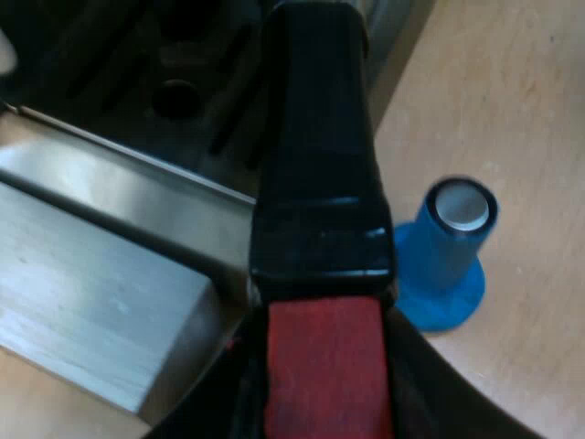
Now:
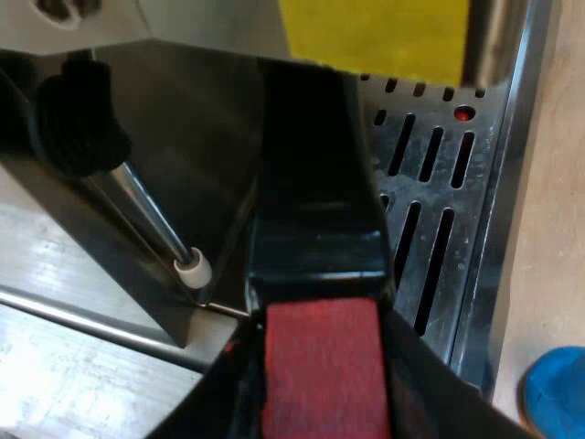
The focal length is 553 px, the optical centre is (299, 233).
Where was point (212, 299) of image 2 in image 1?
[27, 103]
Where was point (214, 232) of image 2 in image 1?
[35, 24]
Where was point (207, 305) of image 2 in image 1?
[19, 108]
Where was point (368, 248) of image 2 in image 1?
moved
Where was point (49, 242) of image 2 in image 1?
out of view
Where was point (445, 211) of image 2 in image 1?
hidden
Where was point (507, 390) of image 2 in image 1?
hidden
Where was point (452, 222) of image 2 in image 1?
hidden
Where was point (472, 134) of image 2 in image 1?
out of view
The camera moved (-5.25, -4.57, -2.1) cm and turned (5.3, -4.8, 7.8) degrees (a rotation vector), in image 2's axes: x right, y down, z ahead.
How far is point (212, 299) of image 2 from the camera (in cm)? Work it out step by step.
Match in image 1: (27, 103)
Lens distortion: small
Without the rotation = (27, 103) rotated by (-5.3, 4.8, -7.8) degrees = (75, 192)
Parallax in x = 75 - 212 = -137 px
Pixels from centre = 75 - 299 = -224 px
Depth = (focal length × move right - pixels from centre × move ahead) / parallax = (553 × (-5.25) - (-224) × (-2.1)) / (-137) = (-2903.25 - 470.4) / (-137) = -3373.65 / (-137) = 24.6 cm
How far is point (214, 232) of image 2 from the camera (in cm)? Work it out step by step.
Match in image 1: (35, 24)
Lens distortion: small
Without the rotation = (35, 24) rotated by (-5.3, 4.8, -7.8) degrees = (75, 119)
Parallax in x = 75 - 214 = -139 px
Pixels from centre = 75 - 299 = -224 px
Depth = (focal length × move right - pixels from centre × move ahead) / parallax = (553 × (-5.25) - (-224) × (-2.1)) / (-139) = (-2903.25 - 470.4) / (-139) = -3373.65 / (-139) = 24.3 cm
